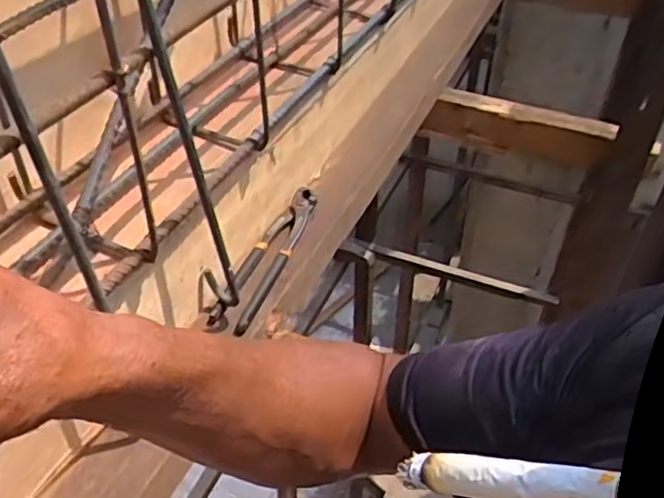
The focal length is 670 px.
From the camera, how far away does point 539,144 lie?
111.5cm

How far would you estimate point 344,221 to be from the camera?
0.80 metres

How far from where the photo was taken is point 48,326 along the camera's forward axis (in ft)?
0.78

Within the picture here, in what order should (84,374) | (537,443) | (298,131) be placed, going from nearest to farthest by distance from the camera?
(84,374)
(537,443)
(298,131)

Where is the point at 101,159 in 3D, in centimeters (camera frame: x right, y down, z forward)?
(-19.0, -7.4, 55.0)

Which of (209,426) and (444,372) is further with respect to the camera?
(444,372)

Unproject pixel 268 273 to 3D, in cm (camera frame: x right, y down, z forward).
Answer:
(-6.8, 2.6, 70.5)

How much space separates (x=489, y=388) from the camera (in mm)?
358

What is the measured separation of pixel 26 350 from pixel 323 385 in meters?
0.20

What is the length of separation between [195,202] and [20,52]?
20.4 centimetres

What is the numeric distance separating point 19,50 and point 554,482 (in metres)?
0.59

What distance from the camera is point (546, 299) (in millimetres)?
2064

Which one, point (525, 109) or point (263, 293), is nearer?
point (263, 293)

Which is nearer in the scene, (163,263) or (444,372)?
(444,372)

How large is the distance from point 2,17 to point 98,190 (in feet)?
0.50

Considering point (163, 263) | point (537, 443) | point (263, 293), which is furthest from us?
point (263, 293)

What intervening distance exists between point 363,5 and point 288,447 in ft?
2.57

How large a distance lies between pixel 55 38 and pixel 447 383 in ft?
1.49

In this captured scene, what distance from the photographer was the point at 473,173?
270.8 centimetres

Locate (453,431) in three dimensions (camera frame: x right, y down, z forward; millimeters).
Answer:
(65, 97, 354)

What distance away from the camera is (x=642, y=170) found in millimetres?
1046

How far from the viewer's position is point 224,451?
13.70 inches

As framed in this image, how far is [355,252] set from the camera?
2177 millimetres
